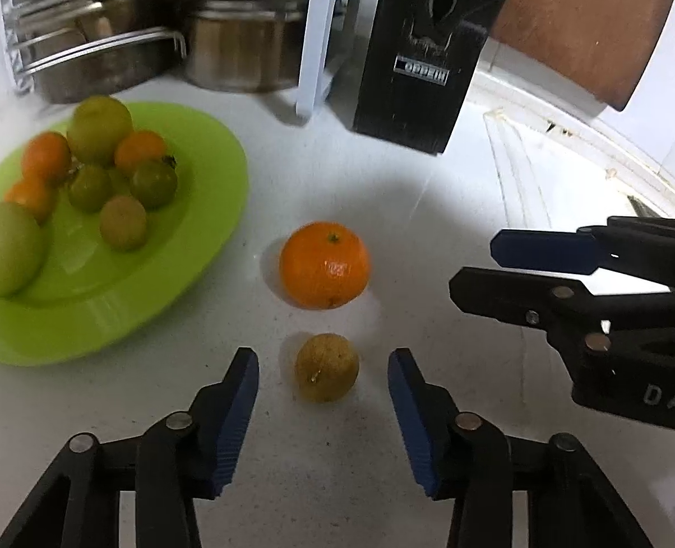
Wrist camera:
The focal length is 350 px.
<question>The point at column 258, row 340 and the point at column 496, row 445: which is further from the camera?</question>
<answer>point at column 258, row 340</answer>
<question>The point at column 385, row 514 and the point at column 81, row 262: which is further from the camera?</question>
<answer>point at column 81, row 262</answer>
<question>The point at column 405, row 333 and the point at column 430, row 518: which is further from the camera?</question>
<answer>point at column 405, row 333</answer>
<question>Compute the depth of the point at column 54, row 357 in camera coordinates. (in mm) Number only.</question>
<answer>106</answer>
